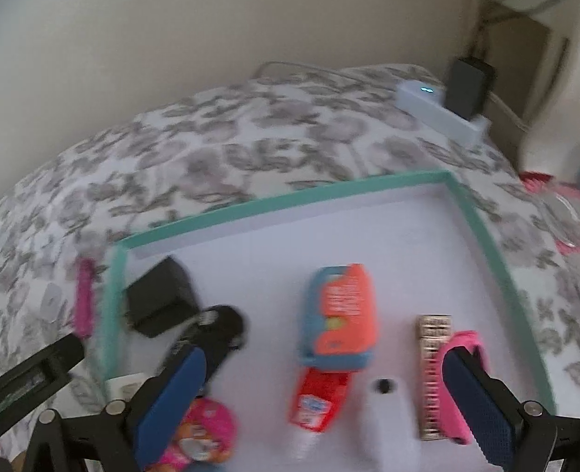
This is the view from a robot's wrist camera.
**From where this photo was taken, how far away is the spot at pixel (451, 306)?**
That's 17.6 centimeters.

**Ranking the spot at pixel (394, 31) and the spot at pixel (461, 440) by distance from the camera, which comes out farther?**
the spot at pixel (394, 31)

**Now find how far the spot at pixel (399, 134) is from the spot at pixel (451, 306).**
approx 19.9 centimeters

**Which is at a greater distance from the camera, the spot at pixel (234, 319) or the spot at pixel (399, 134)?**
The farther one is the spot at pixel (399, 134).

